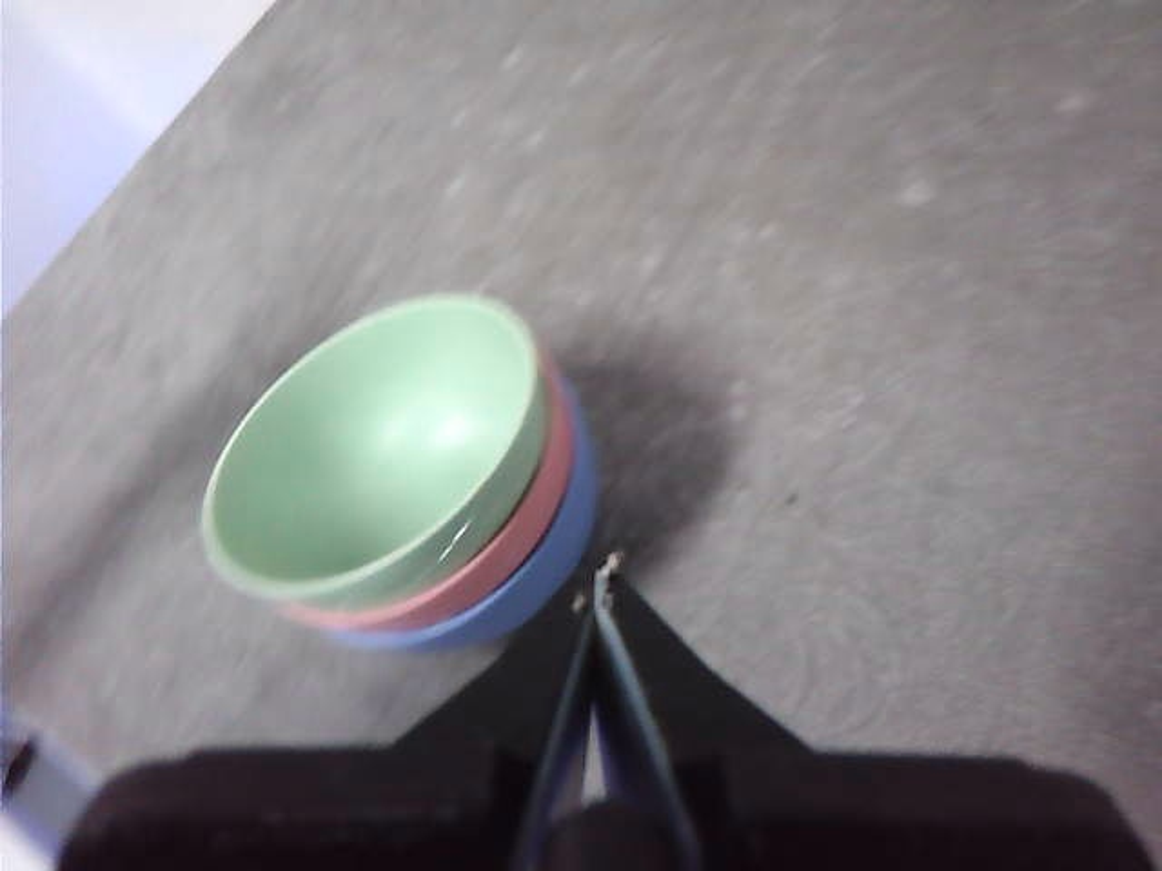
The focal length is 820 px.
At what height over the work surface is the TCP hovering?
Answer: 209 mm
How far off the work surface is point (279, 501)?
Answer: 80 mm
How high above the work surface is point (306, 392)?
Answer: 94 mm
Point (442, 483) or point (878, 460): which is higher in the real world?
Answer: Point (442, 483)
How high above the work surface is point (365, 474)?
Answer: 48 mm
